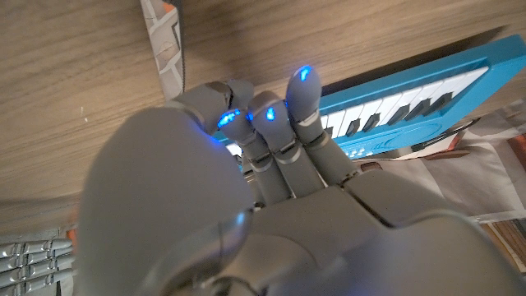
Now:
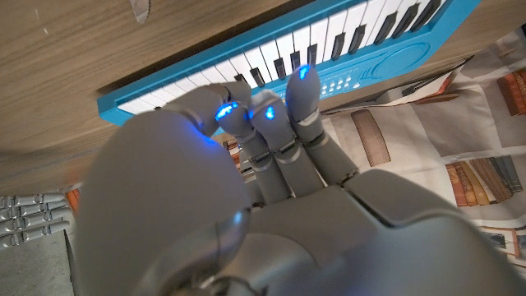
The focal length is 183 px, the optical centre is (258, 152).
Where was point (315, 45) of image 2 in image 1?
[331, 127]
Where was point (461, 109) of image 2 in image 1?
[474, 166]
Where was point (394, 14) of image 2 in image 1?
[407, 105]
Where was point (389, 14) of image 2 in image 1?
[402, 106]
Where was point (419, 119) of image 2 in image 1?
[432, 175]
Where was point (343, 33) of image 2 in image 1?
[358, 119]
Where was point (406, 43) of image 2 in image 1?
[418, 125]
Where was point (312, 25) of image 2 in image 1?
[330, 115]
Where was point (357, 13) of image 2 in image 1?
[372, 106]
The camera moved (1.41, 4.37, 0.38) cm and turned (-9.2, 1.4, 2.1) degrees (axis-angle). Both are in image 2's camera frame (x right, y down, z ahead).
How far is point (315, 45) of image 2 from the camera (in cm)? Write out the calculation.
Same point in image 1: (331, 127)
Lens distortion: small, but non-square pixels can throw off triangulation
Estimated depth ≈ 19.4 cm
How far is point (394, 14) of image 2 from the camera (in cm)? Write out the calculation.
Same point in image 1: (407, 105)
Lens distortion: small, but non-square pixels can throw off triangulation
Estimated depth ≈ 17.6 cm
